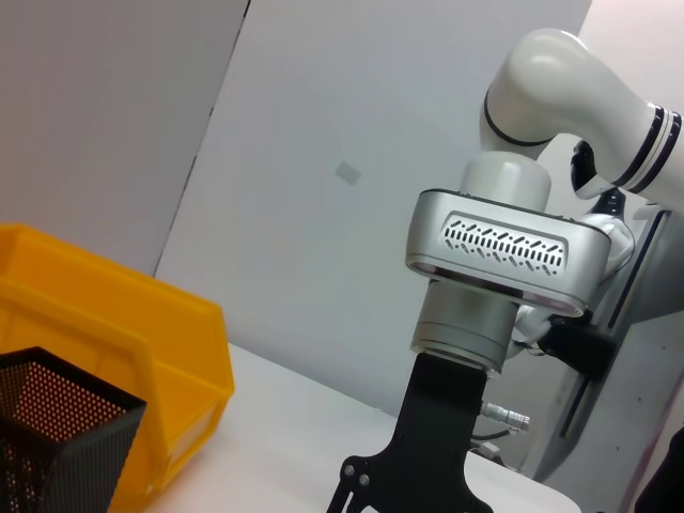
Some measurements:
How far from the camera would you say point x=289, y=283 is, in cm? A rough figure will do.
approximately 87 centimetres
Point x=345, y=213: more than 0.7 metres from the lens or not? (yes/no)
yes
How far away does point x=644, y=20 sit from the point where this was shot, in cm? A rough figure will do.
approximately 220 centimetres
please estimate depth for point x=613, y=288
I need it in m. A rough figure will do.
approximately 1.94 metres
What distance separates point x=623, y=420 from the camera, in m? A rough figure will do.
approximately 1.91 metres
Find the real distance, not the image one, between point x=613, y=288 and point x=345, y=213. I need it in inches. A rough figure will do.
approximately 54 inches
